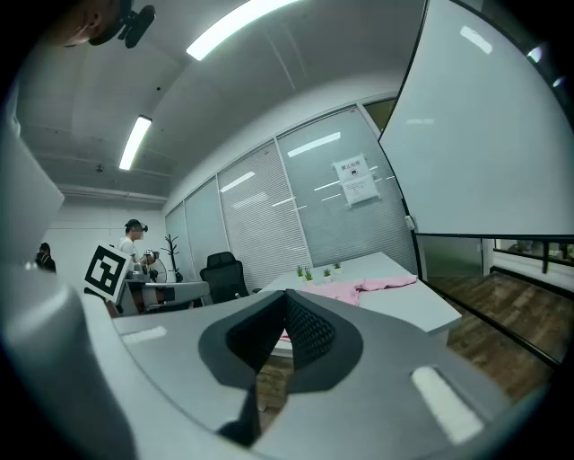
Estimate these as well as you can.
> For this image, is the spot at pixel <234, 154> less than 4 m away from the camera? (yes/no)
yes
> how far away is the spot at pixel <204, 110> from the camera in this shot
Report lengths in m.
around 1.800 m
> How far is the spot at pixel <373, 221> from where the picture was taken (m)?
around 1.176 m
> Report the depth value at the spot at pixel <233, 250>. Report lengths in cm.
around 182.3 cm
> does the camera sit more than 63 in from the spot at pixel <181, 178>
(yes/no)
yes
